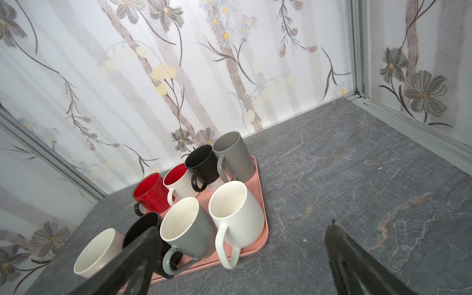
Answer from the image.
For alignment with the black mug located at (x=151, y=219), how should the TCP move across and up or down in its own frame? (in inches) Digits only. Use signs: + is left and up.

[7.9, -8.8]

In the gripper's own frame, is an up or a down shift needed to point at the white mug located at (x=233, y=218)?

down

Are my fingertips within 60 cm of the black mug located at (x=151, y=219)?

yes

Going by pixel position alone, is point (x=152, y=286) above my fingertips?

no

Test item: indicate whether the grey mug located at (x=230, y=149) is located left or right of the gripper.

left

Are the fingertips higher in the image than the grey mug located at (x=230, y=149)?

no

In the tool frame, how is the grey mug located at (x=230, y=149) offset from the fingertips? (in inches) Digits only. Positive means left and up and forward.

[1.0, -4.1, 11.2]

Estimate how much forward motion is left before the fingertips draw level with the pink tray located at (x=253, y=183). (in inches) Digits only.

11.1

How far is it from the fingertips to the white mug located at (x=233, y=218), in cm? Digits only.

20.1

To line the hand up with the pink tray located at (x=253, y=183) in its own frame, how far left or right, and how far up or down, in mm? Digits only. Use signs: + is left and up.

[-33, -200]

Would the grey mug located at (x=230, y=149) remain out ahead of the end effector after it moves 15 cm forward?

yes

